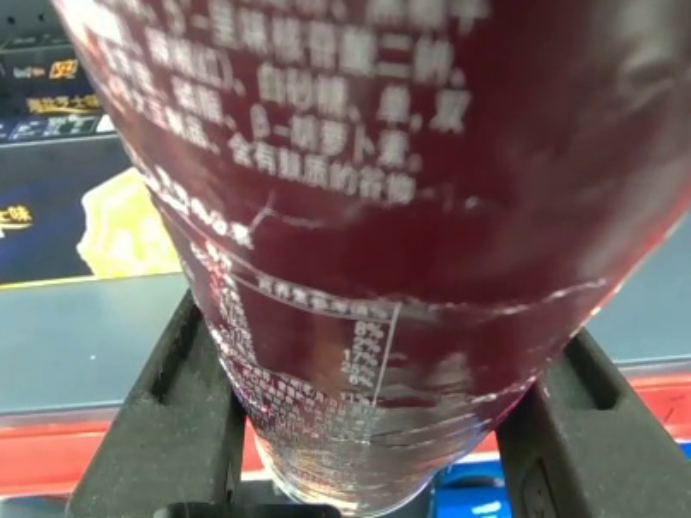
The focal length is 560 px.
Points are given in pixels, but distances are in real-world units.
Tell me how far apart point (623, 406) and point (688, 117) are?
0.057 meters

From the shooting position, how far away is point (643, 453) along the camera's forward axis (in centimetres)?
7.5

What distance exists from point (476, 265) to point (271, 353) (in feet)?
0.090

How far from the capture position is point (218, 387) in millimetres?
85

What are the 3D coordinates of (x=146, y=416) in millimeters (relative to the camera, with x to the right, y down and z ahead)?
(-28, 22, 78)

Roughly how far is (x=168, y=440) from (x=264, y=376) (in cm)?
1.8

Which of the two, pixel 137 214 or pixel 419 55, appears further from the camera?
pixel 137 214

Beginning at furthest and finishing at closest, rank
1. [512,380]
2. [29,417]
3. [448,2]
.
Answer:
[29,417] → [512,380] → [448,2]

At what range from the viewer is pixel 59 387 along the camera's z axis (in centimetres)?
29.7

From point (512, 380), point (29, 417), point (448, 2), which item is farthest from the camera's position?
point (29, 417)

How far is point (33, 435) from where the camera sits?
0.280m

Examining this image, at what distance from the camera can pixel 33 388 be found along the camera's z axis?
29.6cm

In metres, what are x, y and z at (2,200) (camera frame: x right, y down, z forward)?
(-0.195, -0.033, 0.308)

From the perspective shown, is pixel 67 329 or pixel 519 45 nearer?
pixel 519 45

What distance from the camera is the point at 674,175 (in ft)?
0.139

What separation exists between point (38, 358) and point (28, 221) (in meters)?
0.080

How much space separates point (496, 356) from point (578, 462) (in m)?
0.024

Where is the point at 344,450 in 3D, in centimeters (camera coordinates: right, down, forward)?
(0.0, 2.9, 8.4)

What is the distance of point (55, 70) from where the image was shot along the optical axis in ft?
1.322

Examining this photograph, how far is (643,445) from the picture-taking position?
7.7 cm

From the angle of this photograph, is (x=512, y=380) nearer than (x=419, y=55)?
No

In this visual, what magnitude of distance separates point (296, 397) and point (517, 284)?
0.112 feet

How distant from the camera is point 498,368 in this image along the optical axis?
6.4 centimetres
